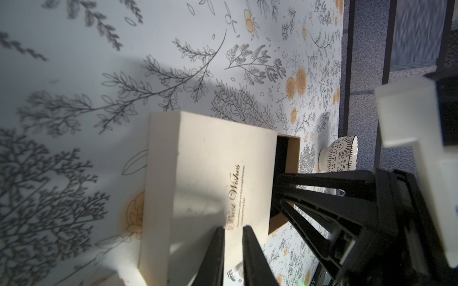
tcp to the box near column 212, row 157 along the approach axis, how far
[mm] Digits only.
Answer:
9
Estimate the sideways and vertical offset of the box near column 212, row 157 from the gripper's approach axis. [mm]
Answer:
left 10; up 44
